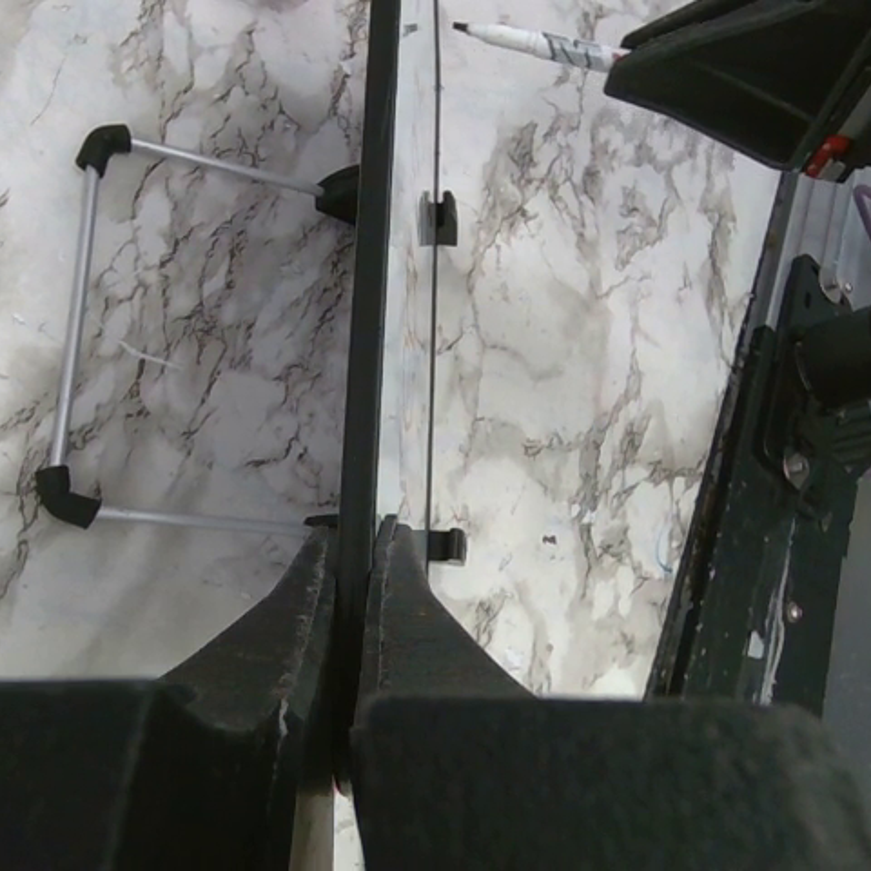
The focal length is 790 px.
end effector advance needed to reach the marker	0.244 metres.
lateral gap from the gripper to the marker	Right: 0.076 metres.
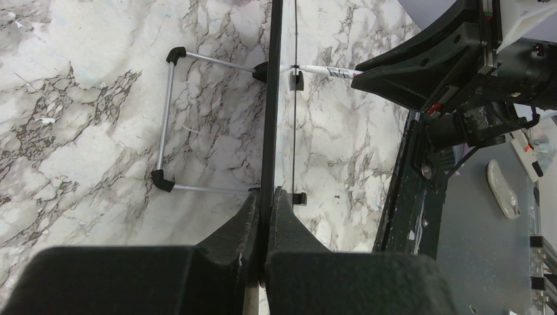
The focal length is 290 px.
end effector advance needed to reach the white marker	0.198 metres.
lateral gap from the gripper to the white marker	Right: 0.065 metres.
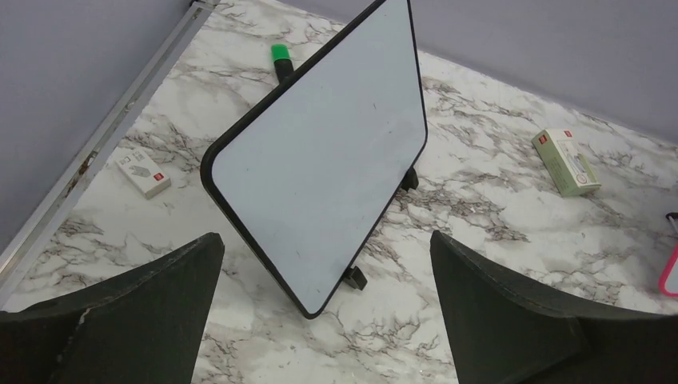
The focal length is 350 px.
end effector advance needed to reach the blank whiteboard located at (305, 168)	0.120 metres.
lateral gap from the gripper to the blank whiteboard located at (305, 168)	Left: 0.022 metres.
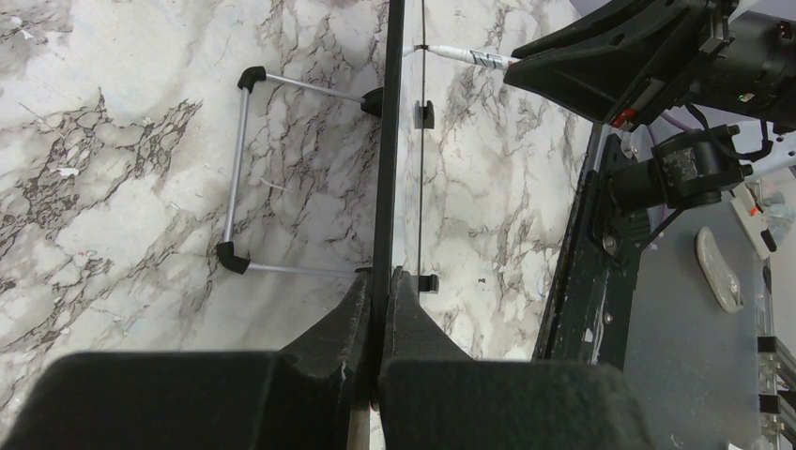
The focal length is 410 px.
end effector advance needed to reach the white marker	0.207 metres.
lateral gap from the gripper to the white marker	Right: 0.072 metres.
